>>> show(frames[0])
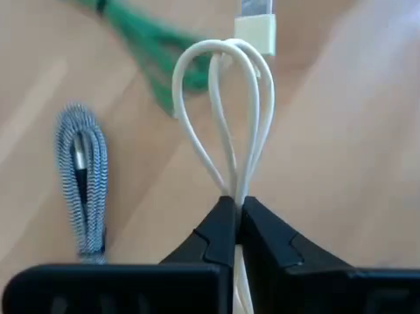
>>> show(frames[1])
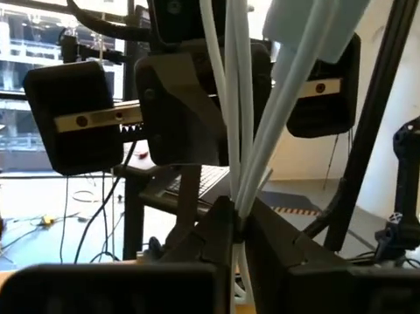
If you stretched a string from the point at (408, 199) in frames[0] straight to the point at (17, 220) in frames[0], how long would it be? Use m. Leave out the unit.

0.275

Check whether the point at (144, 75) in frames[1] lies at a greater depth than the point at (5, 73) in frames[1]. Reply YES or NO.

NO

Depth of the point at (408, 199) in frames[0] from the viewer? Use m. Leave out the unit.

0.217

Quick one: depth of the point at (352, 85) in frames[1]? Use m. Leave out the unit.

0.174

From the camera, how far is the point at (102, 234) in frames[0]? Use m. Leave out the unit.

0.172

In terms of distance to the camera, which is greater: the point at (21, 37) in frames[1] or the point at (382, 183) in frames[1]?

point at (382, 183) in frames[1]

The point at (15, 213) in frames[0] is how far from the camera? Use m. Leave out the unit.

0.172

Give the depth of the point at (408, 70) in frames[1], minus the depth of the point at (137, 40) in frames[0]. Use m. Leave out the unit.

2.636

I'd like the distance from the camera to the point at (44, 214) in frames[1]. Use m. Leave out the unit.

2.377

